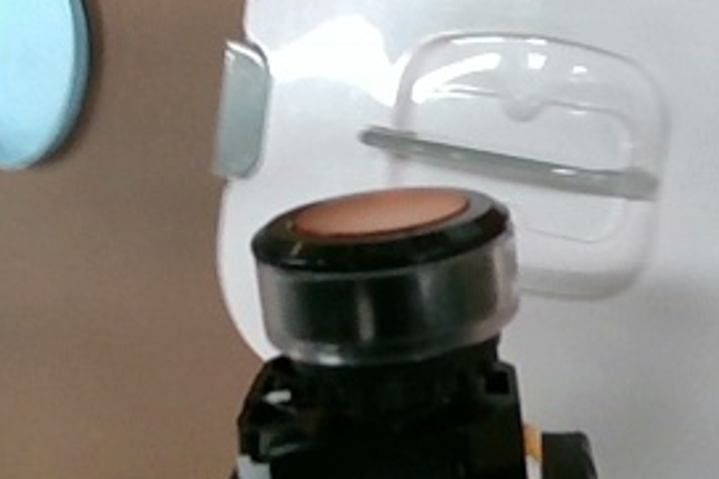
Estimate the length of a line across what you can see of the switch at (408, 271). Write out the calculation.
Real size ≈ 3.4 cm
Edge pixels: (260, 293), (516, 256)
Size in pixels = √((516 − 260)² + (293 − 256)²) = 259 px
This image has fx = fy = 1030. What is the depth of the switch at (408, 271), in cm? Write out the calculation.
Distance from the camera = focal length × real size / size in pixels = 1030 × 3.4 / 259 = 13.5 cm
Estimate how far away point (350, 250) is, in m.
0.128
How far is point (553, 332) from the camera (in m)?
0.384
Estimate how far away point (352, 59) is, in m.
0.443
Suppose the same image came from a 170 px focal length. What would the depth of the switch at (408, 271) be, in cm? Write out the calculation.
Distance from the camera = focal length × real size / size in pixels = 170 × 3.4 / 259 = 2.2 cm
